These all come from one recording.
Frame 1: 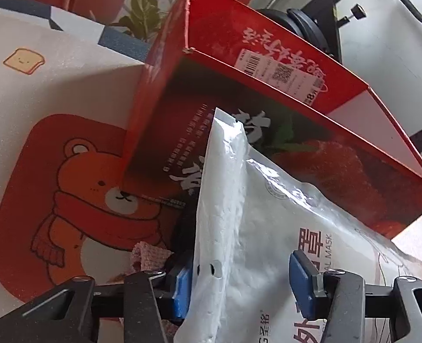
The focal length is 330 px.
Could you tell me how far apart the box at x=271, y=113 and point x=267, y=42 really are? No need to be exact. 0.23 metres
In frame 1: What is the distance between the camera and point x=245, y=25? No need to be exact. 0.38 metres
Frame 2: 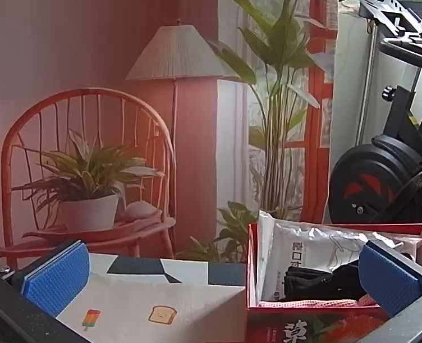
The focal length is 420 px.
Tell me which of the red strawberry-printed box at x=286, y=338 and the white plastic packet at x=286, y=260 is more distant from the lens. the white plastic packet
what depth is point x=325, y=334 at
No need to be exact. 0.48 metres
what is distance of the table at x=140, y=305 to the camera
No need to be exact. 0.68 metres
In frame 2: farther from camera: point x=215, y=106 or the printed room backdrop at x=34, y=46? point x=215, y=106
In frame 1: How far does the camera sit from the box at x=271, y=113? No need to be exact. 0.21 metres
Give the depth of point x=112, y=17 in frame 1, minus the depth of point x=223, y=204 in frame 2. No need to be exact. -0.41 metres
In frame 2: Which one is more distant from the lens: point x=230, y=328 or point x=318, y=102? point x=318, y=102
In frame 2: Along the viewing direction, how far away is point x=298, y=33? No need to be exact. 1.05 metres
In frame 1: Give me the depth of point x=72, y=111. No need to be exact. 0.28 metres
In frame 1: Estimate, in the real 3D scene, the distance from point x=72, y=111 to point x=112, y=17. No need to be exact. 0.54 metres
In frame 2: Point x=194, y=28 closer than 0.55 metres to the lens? no
